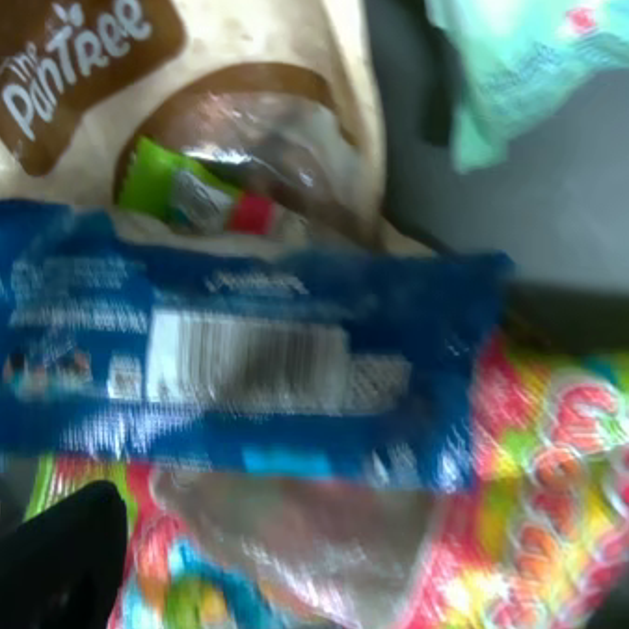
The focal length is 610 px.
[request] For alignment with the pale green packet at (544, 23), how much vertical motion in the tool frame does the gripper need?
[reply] 6.9 centimeters up
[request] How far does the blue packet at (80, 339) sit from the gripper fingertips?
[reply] approx. 7.2 centimeters
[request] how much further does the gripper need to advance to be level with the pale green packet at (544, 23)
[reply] approx. 7.8 centimeters
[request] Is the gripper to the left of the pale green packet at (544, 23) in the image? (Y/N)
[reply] Y
